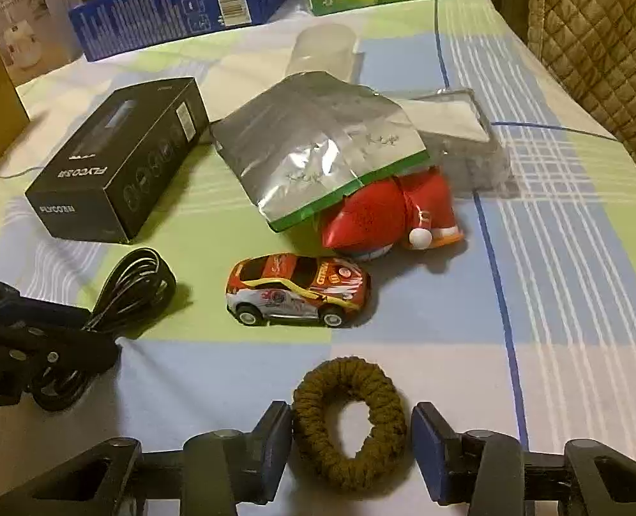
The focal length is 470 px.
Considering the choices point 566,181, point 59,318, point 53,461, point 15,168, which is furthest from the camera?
point 15,168

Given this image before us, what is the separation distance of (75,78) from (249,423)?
22.79 inches

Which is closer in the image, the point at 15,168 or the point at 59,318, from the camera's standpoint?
the point at 59,318

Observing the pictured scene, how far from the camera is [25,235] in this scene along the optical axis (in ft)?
1.033

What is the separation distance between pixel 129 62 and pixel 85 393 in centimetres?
47.6

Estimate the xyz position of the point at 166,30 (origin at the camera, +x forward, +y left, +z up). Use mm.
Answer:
(548, 198, 298)

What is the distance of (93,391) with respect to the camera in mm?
202

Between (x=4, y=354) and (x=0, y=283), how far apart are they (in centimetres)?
6.7

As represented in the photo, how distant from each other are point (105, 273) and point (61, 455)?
0.381 feet

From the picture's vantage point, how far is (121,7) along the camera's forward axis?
20.77 inches

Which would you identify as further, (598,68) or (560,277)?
(598,68)

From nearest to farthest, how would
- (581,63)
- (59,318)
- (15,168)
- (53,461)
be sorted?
(53,461)
(59,318)
(15,168)
(581,63)

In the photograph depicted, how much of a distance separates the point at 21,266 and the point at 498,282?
0.301m

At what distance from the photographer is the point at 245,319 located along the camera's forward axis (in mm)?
214

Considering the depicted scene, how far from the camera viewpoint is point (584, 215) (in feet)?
0.751

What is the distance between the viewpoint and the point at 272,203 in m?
0.201

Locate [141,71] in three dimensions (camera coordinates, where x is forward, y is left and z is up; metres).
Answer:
(0.497, 0.205, 0.218)

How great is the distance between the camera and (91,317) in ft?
0.707

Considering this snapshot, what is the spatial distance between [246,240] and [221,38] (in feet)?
1.219

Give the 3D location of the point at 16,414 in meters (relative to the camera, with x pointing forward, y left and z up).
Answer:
(0.200, 0.157, -0.076)

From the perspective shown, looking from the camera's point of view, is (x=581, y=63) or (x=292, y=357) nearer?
(x=292, y=357)

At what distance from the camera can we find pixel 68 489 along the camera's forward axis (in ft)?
0.231

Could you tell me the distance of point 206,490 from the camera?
72 millimetres
